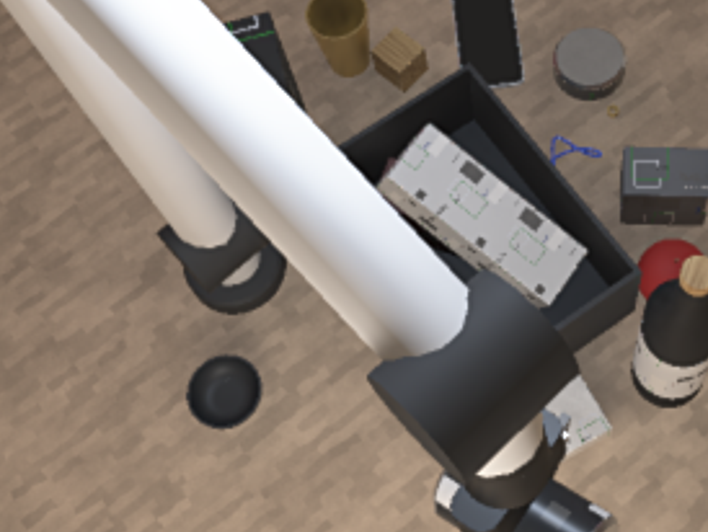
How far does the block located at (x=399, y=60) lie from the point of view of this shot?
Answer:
Around 4.6 feet.
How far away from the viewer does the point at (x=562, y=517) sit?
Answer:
Around 2.7 feet.
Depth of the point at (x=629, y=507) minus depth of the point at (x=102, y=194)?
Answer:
Around -0.7 feet.
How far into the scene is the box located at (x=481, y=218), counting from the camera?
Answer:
Around 3.9 feet.
